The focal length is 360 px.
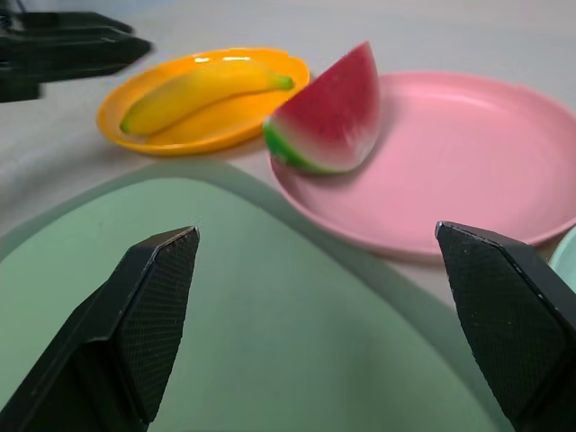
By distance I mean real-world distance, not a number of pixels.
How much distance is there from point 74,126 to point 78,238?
0.199 m

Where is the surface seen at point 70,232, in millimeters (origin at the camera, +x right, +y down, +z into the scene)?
(-146, 12, 241)

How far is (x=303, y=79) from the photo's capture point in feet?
1.096

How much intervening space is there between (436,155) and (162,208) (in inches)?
7.52

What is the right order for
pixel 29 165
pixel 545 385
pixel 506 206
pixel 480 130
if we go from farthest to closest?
1. pixel 29 165
2. pixel 480 130
3. pixel 506 206
4. pixel 545 385

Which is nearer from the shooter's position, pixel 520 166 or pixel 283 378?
pixel 283 378

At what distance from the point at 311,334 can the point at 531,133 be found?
205 millimetres

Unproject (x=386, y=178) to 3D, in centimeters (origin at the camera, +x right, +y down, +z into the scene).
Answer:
(6.7, -2.4, 23.1)

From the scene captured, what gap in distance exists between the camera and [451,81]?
0.952 feet

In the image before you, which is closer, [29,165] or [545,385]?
[545,385]

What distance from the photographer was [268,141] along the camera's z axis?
0.216 meters

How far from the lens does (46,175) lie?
1.024 feet

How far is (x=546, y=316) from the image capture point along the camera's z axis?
0.201 feet

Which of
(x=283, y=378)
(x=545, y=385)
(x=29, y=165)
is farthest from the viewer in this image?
(x=29, y=165)

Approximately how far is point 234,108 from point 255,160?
99 mm

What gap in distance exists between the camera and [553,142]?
225mm

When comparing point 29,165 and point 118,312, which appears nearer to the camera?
point 118,312

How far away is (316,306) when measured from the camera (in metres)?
0.173

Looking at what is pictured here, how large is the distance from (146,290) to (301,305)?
4.59 inches

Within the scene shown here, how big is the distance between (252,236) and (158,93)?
0.226 metres

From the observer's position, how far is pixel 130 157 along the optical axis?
1.011 ft

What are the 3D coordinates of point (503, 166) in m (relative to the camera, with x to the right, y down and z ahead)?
(0.140, -0.032, 0.223)

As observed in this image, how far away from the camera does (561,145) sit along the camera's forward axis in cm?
22.0
